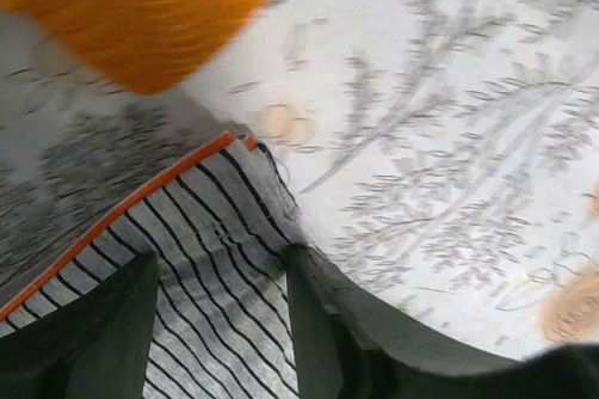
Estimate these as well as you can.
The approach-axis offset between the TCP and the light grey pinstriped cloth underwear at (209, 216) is 11 mm.
